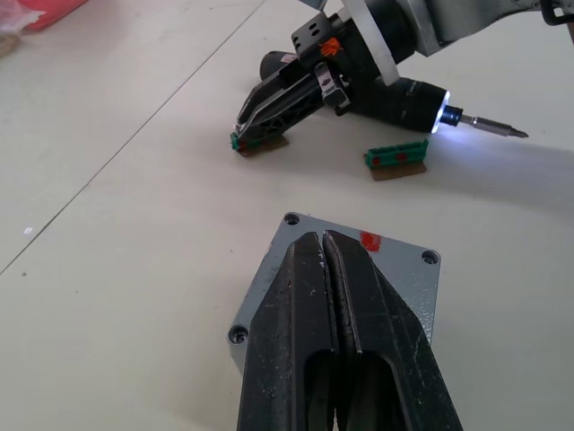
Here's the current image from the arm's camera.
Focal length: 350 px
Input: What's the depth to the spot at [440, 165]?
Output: Around 27.6 cm.
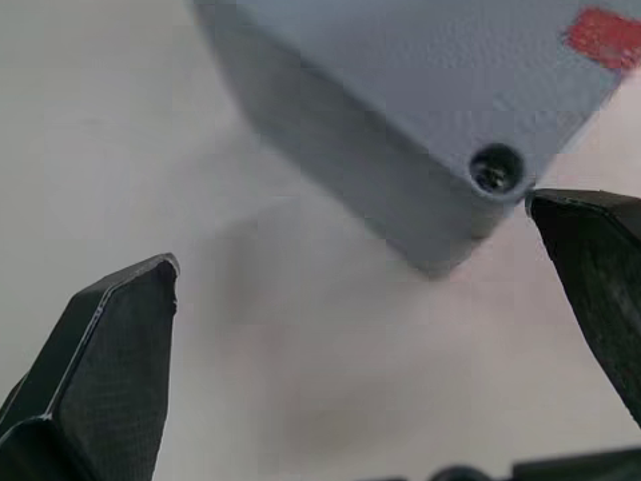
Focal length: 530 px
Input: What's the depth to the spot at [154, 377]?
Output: Around 8.6 cm.
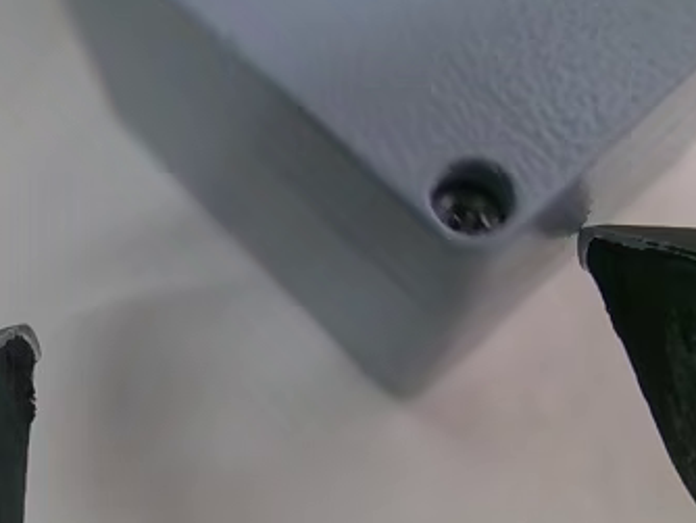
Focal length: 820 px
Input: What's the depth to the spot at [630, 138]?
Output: Around 8.6 cm.
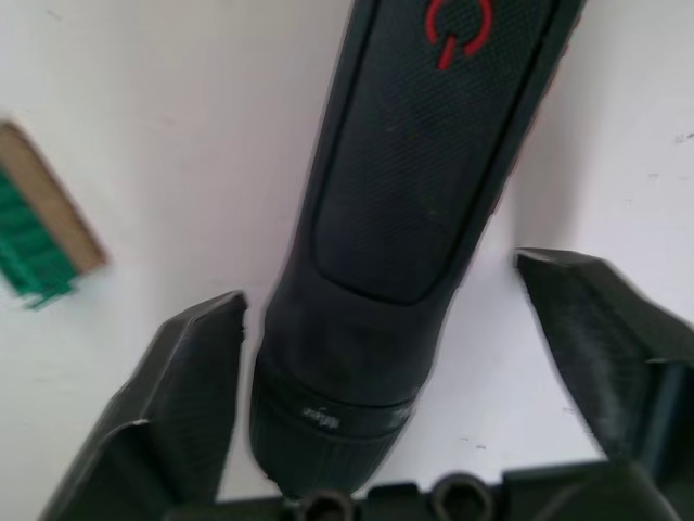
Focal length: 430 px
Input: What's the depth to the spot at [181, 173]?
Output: Around 11.1 cm.
